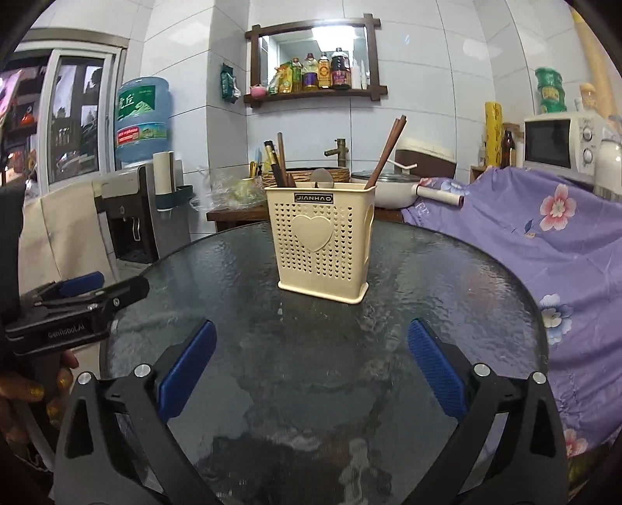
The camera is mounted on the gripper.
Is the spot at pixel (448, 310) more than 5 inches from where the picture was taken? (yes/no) yes
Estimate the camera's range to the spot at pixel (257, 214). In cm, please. 92.0 centimeters
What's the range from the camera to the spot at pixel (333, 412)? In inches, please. 6.8 inches
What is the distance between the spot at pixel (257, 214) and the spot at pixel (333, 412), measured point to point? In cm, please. 83.3 centimeters
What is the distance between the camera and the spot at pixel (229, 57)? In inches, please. 35.5 inches
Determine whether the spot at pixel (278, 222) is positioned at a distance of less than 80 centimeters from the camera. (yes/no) yes
